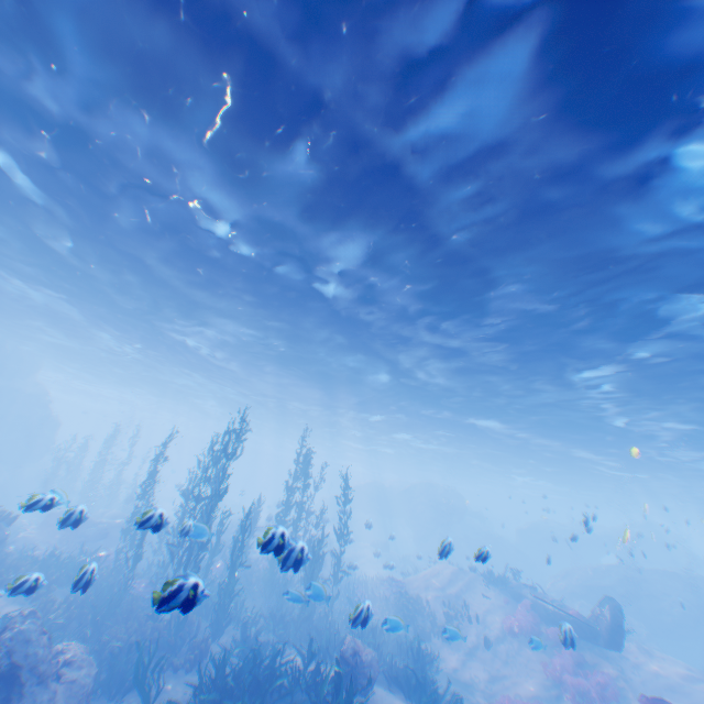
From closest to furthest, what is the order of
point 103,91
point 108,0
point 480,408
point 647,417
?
1. point 108,0
2. point 103,91
3. point 647,417
4. point 480,408

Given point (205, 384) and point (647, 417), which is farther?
point (205, 384)

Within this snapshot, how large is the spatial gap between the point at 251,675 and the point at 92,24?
14772mm

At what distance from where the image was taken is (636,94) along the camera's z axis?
225 inches

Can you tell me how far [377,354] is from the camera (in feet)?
57.8

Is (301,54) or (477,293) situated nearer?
(301,54)

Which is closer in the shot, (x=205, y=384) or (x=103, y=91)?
(x=103, y=91)

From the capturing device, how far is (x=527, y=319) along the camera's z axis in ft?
40.1

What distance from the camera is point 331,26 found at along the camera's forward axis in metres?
5.70

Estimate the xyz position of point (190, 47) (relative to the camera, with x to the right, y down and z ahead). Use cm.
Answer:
(-293, -553, 640)

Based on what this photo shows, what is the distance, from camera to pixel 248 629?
13875 millimetres

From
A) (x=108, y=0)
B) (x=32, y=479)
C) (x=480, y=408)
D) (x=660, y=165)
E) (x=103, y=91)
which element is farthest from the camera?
(x=32, y=479)

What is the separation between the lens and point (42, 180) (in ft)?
34.7

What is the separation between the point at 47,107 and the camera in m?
8.16

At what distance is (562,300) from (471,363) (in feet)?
19.6

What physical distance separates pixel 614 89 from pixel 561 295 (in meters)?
5.95

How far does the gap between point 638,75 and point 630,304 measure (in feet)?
22.5

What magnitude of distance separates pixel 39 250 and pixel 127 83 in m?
11.2

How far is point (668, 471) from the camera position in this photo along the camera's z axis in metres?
27.3

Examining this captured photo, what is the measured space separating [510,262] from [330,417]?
26369mm

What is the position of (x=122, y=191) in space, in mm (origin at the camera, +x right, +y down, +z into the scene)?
(-6719, -4689, 10312)

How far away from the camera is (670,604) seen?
23.7m

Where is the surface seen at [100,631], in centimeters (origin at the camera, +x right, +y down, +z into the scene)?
(-846, 942, 1184)
